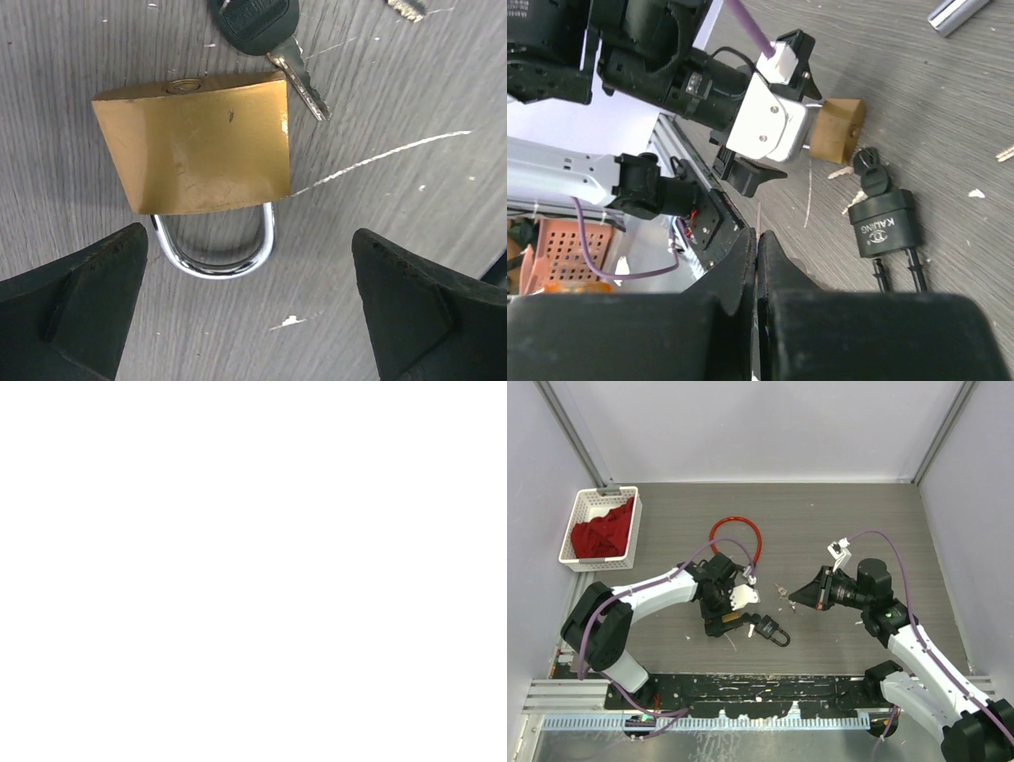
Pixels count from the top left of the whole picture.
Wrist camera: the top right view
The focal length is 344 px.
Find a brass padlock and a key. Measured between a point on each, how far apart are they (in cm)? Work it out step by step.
Brass padlock: pixel (837, 127), depth: about 35.1 cm
Key: pixel (866, 163), depth: about 32.8 cm
Offset in the image plane: about 4.4 cm
Depth offset = 35.1 - 32.8 = 2.3 cm
Straight-line distance = sqrt(offset in the image plane^2 + depth offset^2) = sqrt(4.4^2 + 2.3^2) = 5.0 cm
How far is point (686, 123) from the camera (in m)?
0.688
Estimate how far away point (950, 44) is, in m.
0.291
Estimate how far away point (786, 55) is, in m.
0.211
